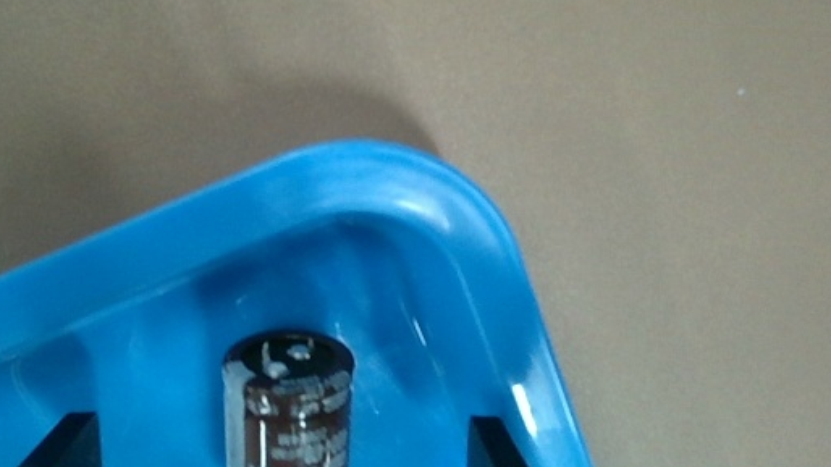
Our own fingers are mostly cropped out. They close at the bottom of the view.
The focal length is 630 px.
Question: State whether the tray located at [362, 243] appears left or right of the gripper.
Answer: right

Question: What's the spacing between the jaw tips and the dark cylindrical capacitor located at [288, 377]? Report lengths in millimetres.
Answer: 38

